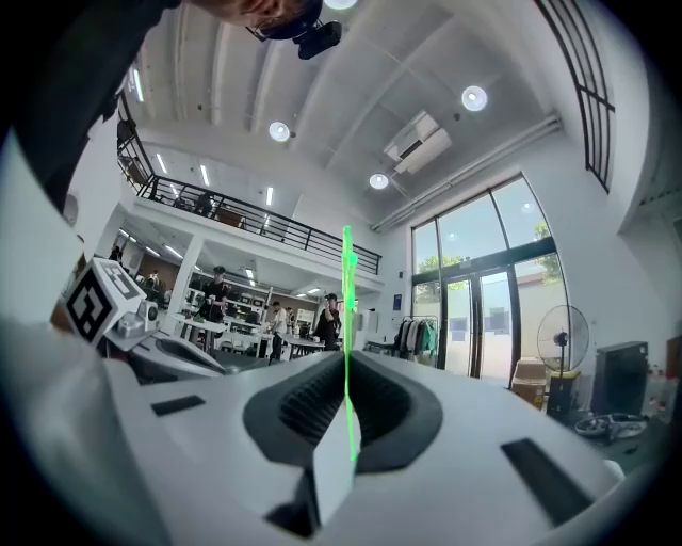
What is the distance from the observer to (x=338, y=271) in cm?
483.9

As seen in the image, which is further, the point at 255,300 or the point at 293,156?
the point at 293,156

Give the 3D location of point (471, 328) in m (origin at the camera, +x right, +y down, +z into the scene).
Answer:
(2.793, 1.300, 2.935)

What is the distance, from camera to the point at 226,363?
2.422 m

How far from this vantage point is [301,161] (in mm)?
5171

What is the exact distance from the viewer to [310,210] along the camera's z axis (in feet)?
18.183

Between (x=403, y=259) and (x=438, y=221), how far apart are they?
1.675 m

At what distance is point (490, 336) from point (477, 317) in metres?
0.506

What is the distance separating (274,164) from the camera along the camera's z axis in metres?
4.880

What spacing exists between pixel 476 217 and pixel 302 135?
5888 millimetres

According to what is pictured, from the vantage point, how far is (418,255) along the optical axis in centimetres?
497.6

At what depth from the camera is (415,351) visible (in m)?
3.349

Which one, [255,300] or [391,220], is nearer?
[255,300]

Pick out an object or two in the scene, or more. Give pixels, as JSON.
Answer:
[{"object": "green shaft", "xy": [348, 300]}]

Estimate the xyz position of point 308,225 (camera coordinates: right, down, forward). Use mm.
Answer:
(-1286, -1543, 5296)

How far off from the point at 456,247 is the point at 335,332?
375.3cm

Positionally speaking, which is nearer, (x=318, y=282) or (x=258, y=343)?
(x=258, y=343)

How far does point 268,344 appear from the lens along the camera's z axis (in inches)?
173.63
